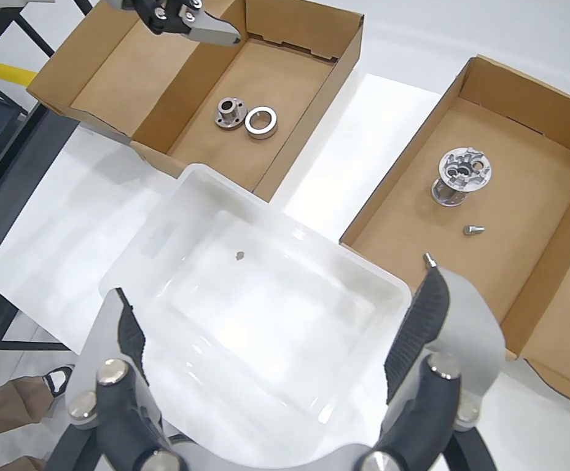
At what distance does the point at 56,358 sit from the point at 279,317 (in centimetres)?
111.2

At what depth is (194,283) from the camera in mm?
417

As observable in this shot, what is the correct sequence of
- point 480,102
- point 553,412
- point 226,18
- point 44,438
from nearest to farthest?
1. point 553,412
2. point 480,102
3. point 226,18
4. point 44,438

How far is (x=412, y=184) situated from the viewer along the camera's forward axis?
0.41 metres

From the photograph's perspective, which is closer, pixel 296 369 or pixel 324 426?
pixel 324 426

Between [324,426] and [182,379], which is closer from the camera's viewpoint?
[324,426]

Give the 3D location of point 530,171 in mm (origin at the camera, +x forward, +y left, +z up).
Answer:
(387, -330, 84)

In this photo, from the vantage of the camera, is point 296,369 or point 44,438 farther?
point 44,438

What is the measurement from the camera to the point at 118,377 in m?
0.07

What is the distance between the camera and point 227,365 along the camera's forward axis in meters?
0.38

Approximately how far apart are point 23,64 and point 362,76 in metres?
1.21

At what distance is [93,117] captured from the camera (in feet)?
1.49

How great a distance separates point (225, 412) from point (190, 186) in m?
0.29

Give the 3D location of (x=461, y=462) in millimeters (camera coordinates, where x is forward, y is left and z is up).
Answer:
(69, -45, -58)

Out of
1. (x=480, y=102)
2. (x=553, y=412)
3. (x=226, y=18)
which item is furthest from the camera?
(x=226, y=18)

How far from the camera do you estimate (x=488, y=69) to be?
38.9 centimetres

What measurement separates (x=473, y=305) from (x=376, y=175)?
36.3 centimetres

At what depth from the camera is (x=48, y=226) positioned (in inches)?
19.01

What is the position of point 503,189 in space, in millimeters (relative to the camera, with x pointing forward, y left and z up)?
(386, -290, 60)

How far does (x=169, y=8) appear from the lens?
260 millimetres

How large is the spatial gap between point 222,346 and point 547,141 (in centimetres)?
52.9

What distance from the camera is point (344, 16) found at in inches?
17.15
